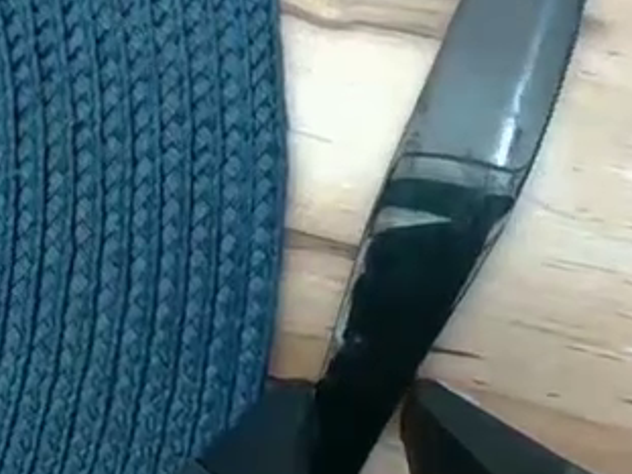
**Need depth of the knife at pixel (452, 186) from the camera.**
10.6 centimeters

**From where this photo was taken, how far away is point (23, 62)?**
11.1 centimeters

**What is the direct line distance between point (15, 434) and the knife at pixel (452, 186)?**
8.5 centimeters

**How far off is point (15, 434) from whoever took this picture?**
11.0 centimeters

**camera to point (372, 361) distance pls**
10.7 centimeters

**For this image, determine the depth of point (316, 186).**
11.1 centimeters

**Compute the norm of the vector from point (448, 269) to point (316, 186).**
2.6 centimeters

